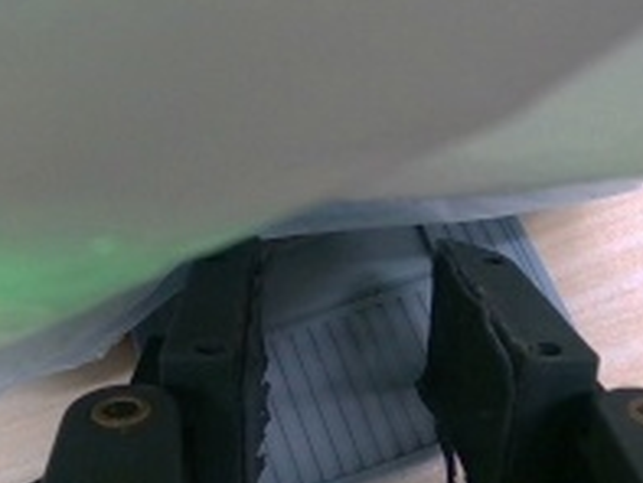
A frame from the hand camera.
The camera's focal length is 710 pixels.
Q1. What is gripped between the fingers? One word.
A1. Nothing

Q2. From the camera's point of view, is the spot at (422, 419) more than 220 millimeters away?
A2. no

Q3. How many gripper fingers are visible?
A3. Two fingers

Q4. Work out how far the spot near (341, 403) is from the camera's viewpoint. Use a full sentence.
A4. The spot near (341, 403) sits 104 millimeters from the camera.

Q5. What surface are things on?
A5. They are on a light, wood-grained surface.

